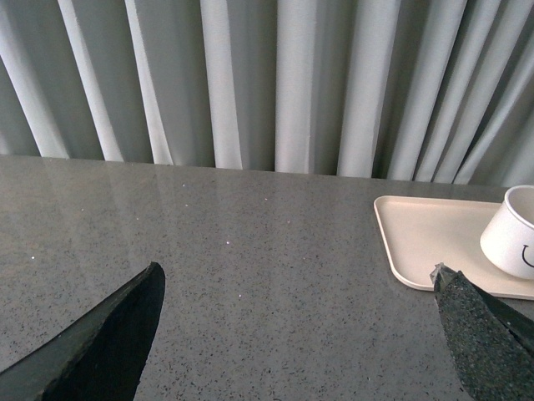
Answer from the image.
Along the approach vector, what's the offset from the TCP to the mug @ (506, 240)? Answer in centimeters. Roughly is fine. Roughly 24 centimeters
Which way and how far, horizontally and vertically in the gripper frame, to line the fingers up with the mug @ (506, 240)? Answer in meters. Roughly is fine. 0.28 meters right, 0.16 meters down
